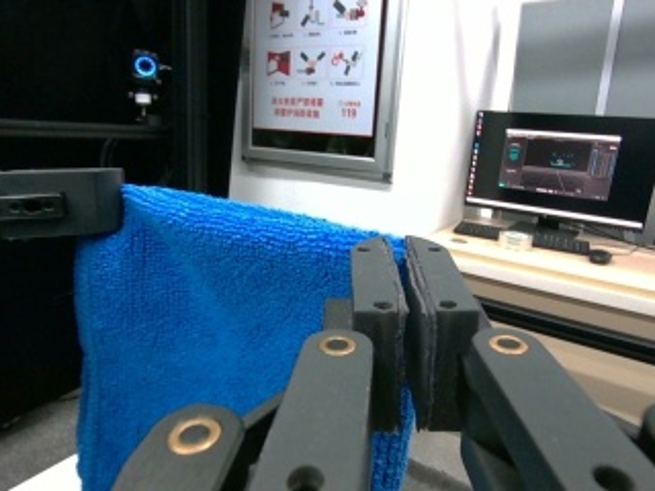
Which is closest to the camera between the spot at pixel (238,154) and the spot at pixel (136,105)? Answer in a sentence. Of the spot at pixel (238,154) and the spot at pixel (136,105), the shallower in depth is the spot at pixel (136,105).
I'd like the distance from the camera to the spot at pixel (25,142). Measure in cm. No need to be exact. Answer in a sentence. The depth at the spot at pixel (25,142) is 124 cm.
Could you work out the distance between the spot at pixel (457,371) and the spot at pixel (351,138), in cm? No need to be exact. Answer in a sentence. A straight line from the spot at pixel (457,371) to the spot at pixel (351,138) would be 141 cm long.
